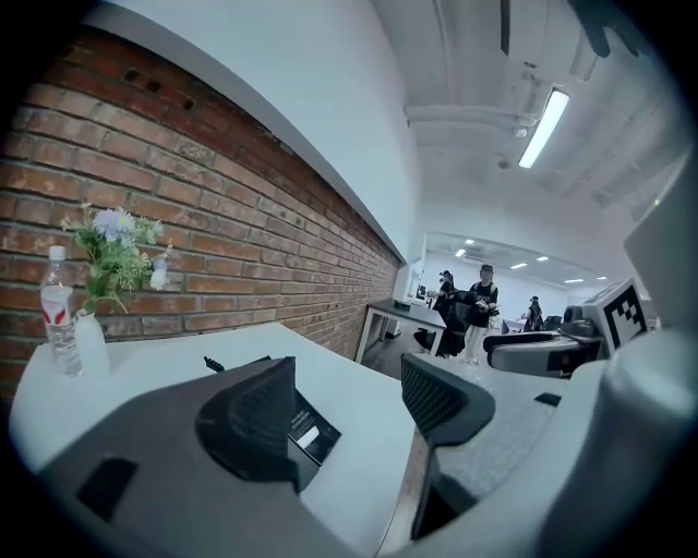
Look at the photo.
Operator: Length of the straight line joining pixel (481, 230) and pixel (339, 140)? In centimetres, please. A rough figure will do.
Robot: 293cm
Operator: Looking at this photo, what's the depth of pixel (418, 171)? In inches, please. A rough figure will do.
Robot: 90in
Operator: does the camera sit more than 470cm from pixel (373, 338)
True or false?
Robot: false
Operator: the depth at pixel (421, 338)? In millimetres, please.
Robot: 1813mm
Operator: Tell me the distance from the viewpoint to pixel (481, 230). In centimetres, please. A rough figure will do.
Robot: 239cm
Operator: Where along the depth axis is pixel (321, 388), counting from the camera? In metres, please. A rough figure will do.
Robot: 0.36m
